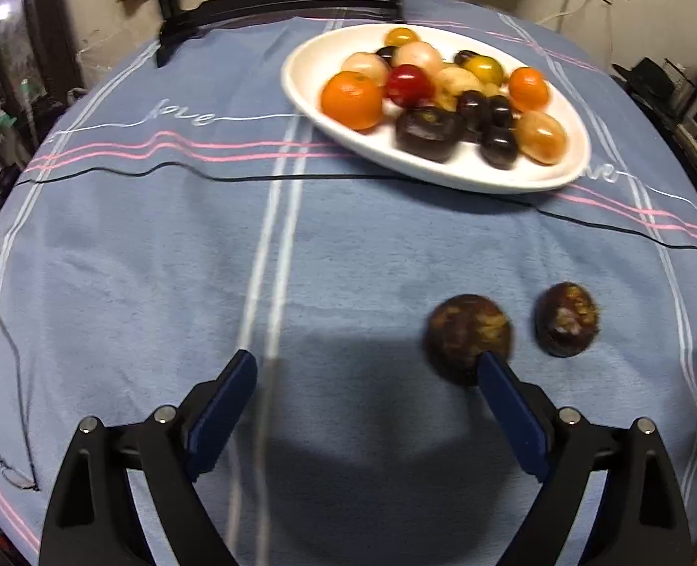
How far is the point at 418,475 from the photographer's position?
112mm

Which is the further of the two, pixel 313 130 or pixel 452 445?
pixel 313 130

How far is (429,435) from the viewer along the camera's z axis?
0.394 ft

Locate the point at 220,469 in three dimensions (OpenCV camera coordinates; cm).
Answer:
(-5.9, 8.5, 11.1)

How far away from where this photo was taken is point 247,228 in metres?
0.167

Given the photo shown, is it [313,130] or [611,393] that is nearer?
[611,393]

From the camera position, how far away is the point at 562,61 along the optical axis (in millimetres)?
281

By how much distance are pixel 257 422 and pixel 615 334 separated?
0.210 metres

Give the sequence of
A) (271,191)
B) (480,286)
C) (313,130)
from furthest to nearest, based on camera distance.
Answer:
(313,130) → (271,191) → (480,286)

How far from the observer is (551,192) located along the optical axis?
181 millimetres

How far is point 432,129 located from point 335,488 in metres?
0.197

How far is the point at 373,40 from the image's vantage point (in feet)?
0.785

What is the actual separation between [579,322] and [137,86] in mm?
484

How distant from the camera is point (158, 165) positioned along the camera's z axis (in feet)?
0.595

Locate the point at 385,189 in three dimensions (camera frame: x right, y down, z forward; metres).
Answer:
(0.023, -0.057, 0.178)

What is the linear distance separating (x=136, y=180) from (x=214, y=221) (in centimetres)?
9.1

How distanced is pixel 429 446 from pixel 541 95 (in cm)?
27.6

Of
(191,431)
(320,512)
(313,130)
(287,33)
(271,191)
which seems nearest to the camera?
(191,431)

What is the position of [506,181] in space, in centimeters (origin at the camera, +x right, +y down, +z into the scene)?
(8.3, -5.3, 13.8)

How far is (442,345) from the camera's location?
124 millimetres

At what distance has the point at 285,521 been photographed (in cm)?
10.2

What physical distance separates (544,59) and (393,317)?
43.7 centimetres

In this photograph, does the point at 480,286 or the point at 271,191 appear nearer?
the point at 480,286
